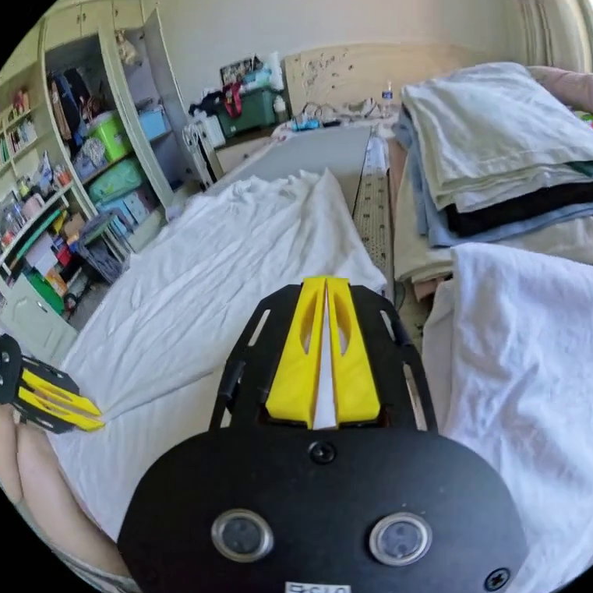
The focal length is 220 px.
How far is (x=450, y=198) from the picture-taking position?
0.698 feet

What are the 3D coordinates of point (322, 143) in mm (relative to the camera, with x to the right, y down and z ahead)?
(113, -778, 973)

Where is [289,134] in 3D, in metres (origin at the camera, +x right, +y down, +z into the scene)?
(-0.092, -1.218, 1.427)

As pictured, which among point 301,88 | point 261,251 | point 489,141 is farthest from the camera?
point 301,88

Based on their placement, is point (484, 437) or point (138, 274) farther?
point (138, 274)

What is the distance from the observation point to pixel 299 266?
34.4 centimetres

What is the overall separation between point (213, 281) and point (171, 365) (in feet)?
0.537

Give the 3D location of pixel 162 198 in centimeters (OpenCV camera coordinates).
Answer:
(-168.6, -116.5, 234.6)

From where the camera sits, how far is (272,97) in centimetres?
169.1

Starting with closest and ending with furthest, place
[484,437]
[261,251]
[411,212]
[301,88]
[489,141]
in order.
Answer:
[484,437]
[489,141]
[411,212]
[261,251]
[301,88]

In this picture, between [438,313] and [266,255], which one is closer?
[438,313]

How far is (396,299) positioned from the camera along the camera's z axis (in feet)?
0.930

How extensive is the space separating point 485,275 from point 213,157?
2.577m

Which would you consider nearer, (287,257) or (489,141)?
(489,141)

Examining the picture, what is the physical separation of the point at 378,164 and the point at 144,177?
113.36 inches

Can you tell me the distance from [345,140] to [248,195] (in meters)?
0.681

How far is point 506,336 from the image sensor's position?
118 mm

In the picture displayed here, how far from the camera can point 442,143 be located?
0.221m

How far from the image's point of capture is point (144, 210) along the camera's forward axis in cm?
238.5

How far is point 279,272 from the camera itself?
35.3 centimetres

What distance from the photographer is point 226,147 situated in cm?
182.8

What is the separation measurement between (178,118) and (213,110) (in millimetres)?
937

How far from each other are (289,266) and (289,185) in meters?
0.358
